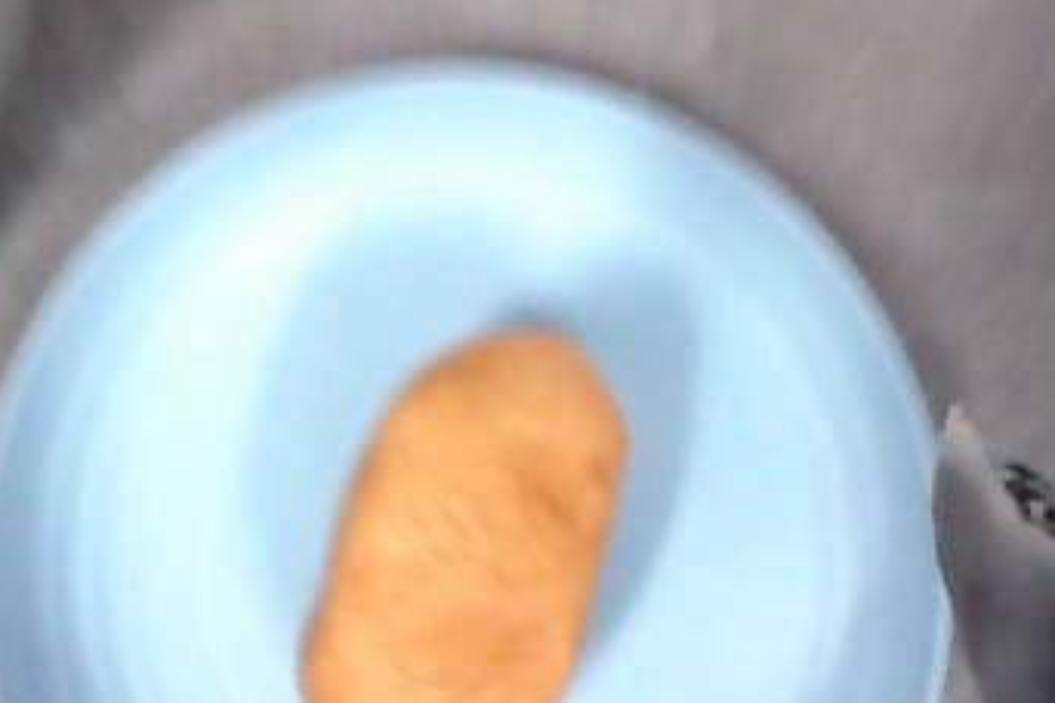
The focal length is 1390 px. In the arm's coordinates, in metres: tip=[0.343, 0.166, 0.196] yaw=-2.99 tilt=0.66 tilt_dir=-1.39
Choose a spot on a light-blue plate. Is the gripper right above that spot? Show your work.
Light-blue plate: at (165, 442)
Spot straight below the gripper: (468, 552)
Error right in the image: about -0.068 m
Error up in the image: about 0.026 m
Image right, in the arm's axes = (cos(yaw), sin(yaw)) = (cos(-2.99), sin(-2.99)) = (-0.989, -0.151)
Image up, in the arm's axes = (-sin(yaw), cos(yaw)) = (0.151, -0.989)
Move = error right * image right + error up * image up = -0.068 * (-0.989, -0.151) + 0.026 * (0.151, -0.989) = (0.071, -0.015) m
New position = tip + move = (0.343, 0.166) + (0.071, -0.015) = (0.414, 0.151) m
Length of the move = sqrt(0.071^2 + (-0.015)^2) = 0.073 m
Lined up (within 0.02 m)? 0.073 >= 0.02, so no
